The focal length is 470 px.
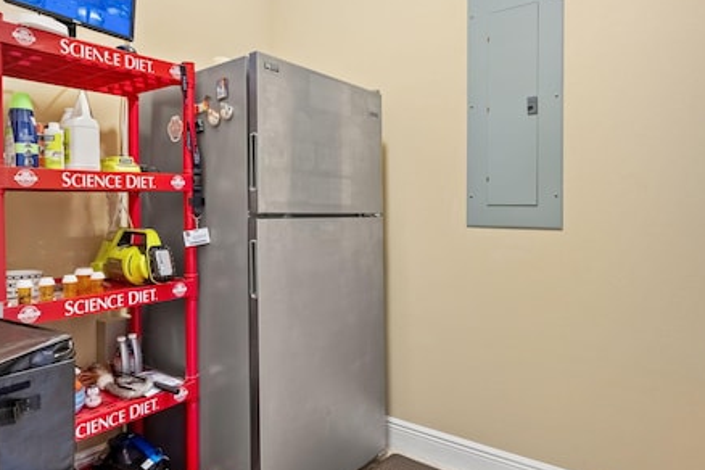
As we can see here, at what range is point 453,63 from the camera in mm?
2131

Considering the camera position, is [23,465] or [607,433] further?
[607,433]

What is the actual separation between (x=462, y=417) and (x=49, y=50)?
6.98 ft

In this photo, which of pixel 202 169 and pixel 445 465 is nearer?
pixel 202 169

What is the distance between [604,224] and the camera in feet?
6.03

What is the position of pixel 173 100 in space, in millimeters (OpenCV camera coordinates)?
(-726, -546, 1864)

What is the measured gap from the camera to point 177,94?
184cm

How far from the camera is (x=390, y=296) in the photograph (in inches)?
94.4

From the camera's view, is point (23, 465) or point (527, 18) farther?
point (527, 18)

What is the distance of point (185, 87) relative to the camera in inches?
67.6

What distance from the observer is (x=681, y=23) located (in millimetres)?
1646

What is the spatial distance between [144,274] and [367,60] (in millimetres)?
1496

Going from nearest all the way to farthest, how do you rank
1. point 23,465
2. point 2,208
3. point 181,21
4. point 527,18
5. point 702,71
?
point 23,465 → point 2,208 → point 702,71 → point 527,18 → point 181,21

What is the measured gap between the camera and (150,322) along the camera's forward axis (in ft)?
6.66

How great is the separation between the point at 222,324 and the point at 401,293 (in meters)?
0.93

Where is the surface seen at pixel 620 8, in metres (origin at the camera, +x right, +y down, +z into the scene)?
(0.99, -0.84, 1.75)

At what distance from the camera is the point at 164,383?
5.88ft

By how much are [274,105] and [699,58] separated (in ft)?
4.85

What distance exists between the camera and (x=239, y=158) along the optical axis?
5.53 feet

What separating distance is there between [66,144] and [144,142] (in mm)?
476

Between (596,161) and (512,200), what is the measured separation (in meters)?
0.34

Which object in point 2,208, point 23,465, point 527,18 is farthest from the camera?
point 527,18

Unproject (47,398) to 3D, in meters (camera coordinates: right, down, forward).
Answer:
(-0.62, 0.33, 0.96)
